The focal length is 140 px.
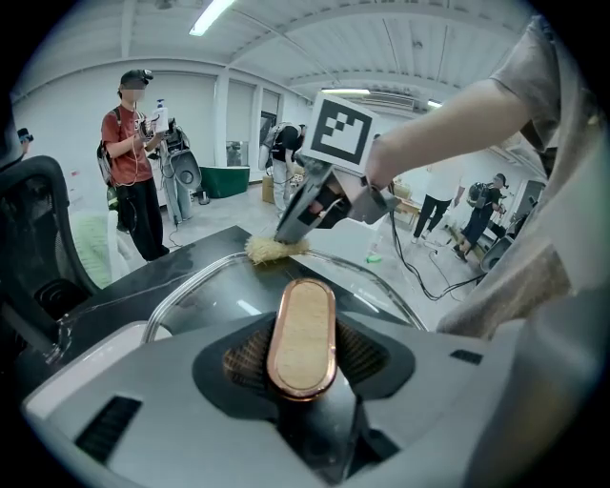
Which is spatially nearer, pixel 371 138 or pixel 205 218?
pixel 371 138

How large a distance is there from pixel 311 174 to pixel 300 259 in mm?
127

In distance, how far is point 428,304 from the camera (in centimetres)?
110.3

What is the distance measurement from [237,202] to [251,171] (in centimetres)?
154.6

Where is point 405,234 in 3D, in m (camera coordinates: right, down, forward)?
(1.810, -0.140, 2.244)

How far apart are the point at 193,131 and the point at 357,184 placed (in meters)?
3.531

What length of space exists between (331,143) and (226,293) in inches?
7.88

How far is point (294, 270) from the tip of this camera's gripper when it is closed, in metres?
0.100

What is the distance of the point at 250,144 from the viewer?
3109mm

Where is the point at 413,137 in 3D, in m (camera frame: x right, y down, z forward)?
(0.118, -0.114, 0.111)

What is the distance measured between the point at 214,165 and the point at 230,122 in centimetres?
103.3

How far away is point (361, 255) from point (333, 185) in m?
0.889

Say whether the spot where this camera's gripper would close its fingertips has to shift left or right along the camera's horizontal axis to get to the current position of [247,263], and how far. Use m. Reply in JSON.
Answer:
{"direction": "left", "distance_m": 0.091}

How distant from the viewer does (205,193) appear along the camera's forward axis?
7.487ft

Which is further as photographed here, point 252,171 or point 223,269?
point 252,171

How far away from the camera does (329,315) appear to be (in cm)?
9.5

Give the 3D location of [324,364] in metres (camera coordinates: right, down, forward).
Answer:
(0.012, 0.071, 0.068)

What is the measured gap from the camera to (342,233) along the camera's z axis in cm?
97.2

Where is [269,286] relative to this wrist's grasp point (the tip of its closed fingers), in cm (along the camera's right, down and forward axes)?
(-5.3, 0.3, 6.8)

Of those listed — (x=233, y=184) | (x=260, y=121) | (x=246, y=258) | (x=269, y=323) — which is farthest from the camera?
(x=260, y=121)

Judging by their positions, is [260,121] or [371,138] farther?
[260,121]

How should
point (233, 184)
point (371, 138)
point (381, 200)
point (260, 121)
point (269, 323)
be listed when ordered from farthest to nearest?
point (260, 121) > point (233, 184) > point (381, 200) > point (371, 138) > point (269, 323)

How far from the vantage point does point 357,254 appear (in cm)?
95.8

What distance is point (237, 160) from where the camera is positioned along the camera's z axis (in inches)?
121.45

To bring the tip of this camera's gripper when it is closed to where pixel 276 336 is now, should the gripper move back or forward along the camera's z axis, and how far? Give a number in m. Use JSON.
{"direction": "back", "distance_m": 0.029}

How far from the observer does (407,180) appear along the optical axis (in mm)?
3144

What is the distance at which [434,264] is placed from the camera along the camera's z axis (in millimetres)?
1650
